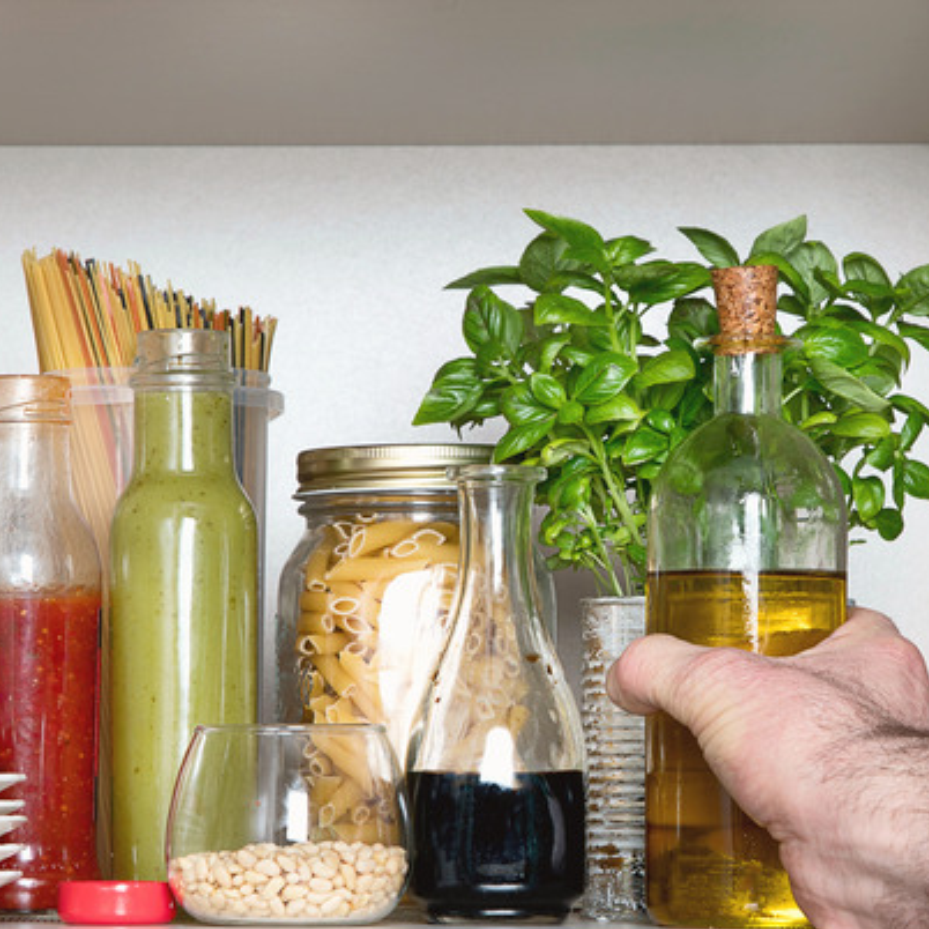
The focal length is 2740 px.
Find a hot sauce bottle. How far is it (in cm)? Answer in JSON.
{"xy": [31, 629], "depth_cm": 113.4}
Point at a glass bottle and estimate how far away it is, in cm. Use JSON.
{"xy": [742, 599], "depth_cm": 108.3}
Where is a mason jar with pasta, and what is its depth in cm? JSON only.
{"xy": [368, 606], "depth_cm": 115.3}
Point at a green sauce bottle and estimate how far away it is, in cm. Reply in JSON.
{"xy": [176, 585], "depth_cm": 112.8}
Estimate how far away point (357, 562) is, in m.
1.16
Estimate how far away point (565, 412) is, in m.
1.12
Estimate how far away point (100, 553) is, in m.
1.18
